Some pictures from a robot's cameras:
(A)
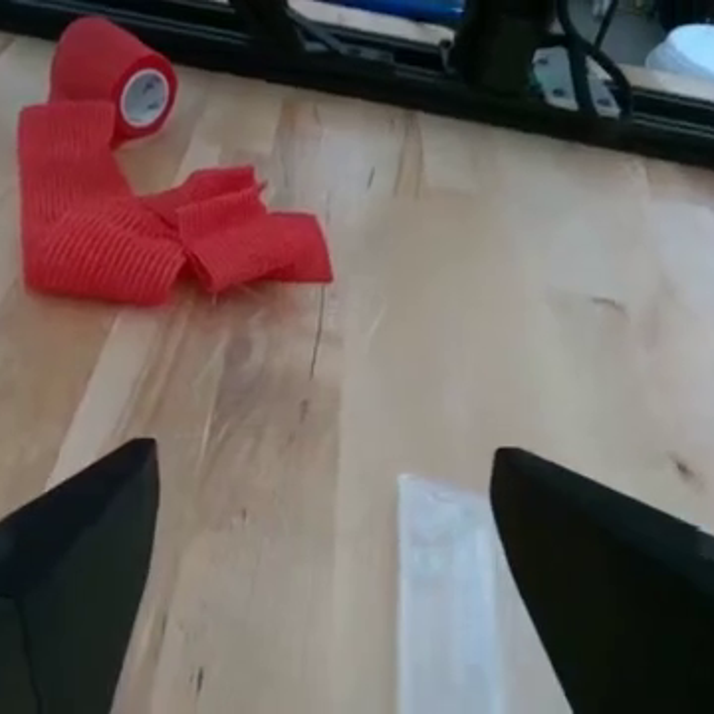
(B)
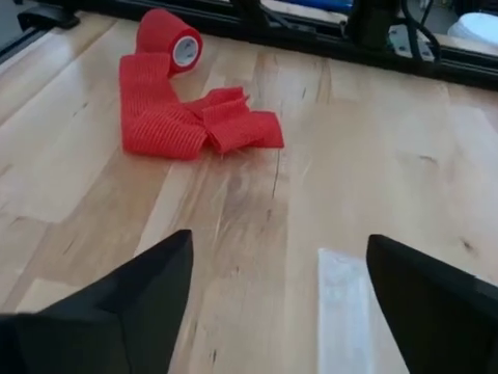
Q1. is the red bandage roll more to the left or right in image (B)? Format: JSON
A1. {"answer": "left"}

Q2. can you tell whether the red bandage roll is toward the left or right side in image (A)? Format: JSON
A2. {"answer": "left"}

